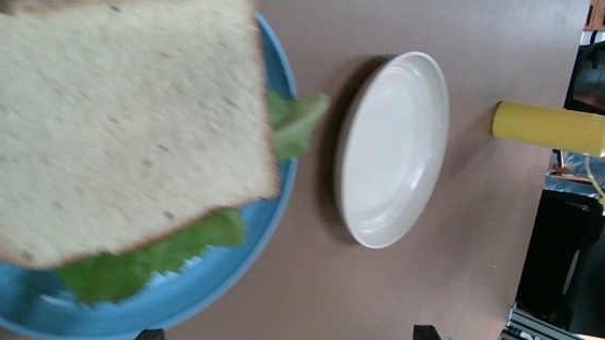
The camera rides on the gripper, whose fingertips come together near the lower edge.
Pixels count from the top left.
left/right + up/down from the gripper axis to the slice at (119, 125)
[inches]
3 inches to the left; 3 inches up
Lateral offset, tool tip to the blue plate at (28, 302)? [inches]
5 inches to the left
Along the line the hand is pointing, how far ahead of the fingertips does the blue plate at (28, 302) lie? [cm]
3 centimetres
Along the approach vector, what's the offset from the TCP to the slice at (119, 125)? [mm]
7 millimetres
